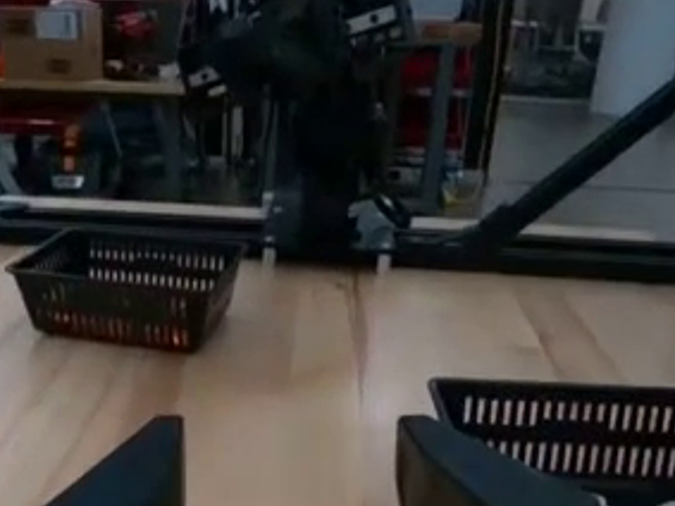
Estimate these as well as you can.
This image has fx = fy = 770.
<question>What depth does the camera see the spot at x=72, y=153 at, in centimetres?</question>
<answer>The depth is 257.2 cm.</answer>
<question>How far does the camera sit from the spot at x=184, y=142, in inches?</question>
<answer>I'd say 130.8 in.</answer>
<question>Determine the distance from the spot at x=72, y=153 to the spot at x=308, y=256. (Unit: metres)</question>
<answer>Estimated: 2.053 m.</answer>
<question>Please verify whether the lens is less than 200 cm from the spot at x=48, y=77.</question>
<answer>Nope</answer>
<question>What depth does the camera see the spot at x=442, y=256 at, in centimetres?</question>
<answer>Its depth is about 74.8 cm.</answer>
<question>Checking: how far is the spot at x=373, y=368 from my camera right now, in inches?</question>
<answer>It's roughly 21.1 in from the lens.</answer>
